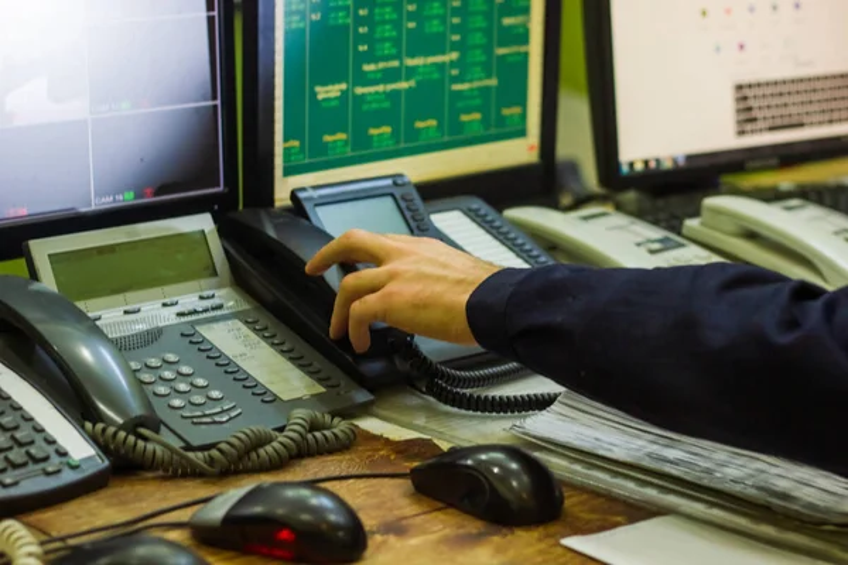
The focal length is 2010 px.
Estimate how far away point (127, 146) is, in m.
1.506
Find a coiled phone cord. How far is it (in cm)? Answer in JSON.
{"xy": [232, 449], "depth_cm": 130.2}
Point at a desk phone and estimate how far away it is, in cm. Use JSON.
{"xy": [191, 328], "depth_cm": 144.1}
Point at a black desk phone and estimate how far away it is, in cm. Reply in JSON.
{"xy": [380, 212], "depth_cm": 157.3}
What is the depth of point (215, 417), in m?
1.345
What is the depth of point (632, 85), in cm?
185.7
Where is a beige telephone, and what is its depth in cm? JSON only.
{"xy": [605, 238], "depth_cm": 168.7}
